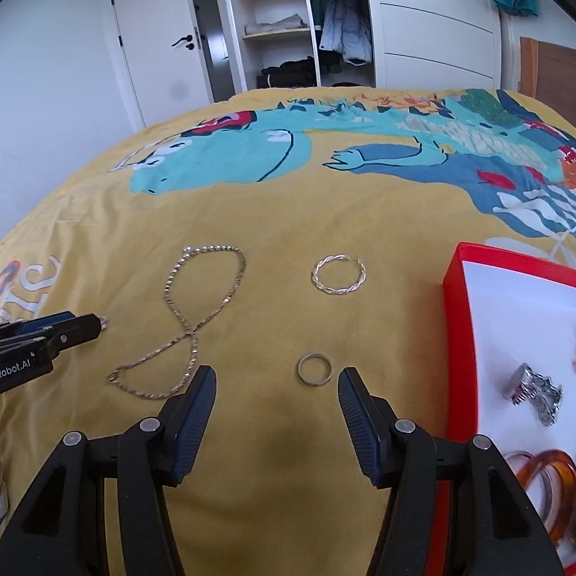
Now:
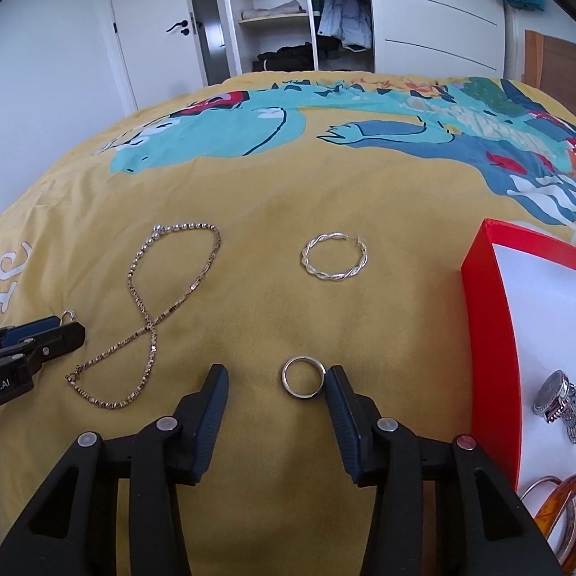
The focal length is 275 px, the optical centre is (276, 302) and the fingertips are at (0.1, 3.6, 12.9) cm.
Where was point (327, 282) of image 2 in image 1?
[333, 295]
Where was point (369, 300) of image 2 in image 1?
[366, 310]
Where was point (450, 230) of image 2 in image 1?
[436, 250]
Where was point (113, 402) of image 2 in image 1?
[158, 394]
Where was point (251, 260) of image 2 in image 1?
[272, 278]
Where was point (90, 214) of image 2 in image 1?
[119, 232]
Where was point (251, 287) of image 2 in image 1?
[273, 300]
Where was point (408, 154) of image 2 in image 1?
[404, 179]
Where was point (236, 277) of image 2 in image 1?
[260, 292]
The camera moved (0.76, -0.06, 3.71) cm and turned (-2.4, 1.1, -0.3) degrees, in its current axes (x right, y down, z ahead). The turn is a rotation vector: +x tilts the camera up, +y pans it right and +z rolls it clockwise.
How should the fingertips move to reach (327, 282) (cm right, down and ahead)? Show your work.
In image 1: (333, 295)
Lens distortion: small
Corrected for the turn = (333, 295) rotated by (2.4, -1.1, 0.3) degrees = (328, 284)
Shift in y = 284 - 282 = 2 px, too small to triangulate
Depth ≈ 14.2 cm
Right of the camera = (x - centre x) * depth / focal length = (327 - 276) * 14.2 / 275 = 2.6 cm
Down from the camera = (y - centre y) * depth / focal length = (282 - 302) * 14.2 / 275 = -1.0 cm
From the fingertips = (right, down, depth) - fingertips = (2.6, -1.0, 14.2) - (0.1, 3.6, 12.9) = (2.5, -4.6, 1.3) cm
Would closing now pinch that exact spot? no
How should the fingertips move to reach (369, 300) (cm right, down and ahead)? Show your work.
In image 1: (366, 310)
Lens distortion: small
Corrected for the turn = (366, 310) rotated by (2.4, -1.1, 0.3) degrees = (360, 299)
Shift in x = 360 - 369 = -9 px, too small to triangulate
Depth ≈ 13.1 cm
Right of the camera ≈ 4.6 cm
Down from the camera ≈ -0.1 cm
From the fingertips = (right, down, depth) - fingertips = (4.6, -0.1, 13.1) - (0.1, 3.6, 12.9) = (4.5, -3.7, 0.2) cm
Would closing now pinch that exact spot? no
